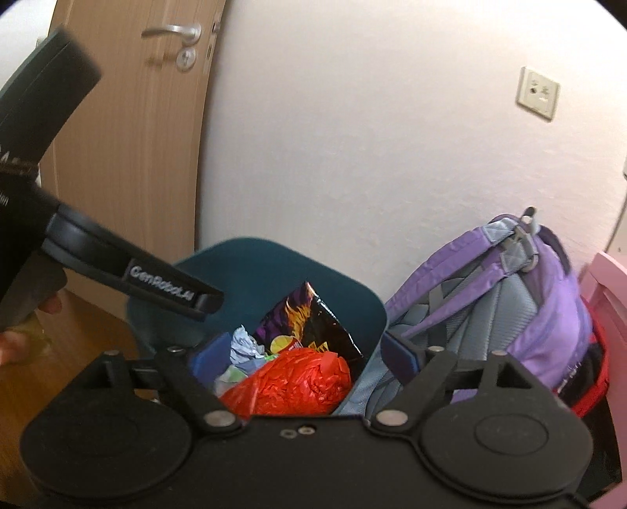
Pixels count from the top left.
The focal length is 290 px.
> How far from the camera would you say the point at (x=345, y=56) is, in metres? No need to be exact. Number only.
0.46
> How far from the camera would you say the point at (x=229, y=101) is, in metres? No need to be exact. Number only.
0.59
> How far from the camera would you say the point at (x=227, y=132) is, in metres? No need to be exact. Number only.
0.63
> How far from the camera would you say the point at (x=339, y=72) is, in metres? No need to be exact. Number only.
0.48
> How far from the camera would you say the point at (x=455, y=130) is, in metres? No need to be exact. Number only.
0.44
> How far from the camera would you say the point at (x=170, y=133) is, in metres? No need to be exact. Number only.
0.57
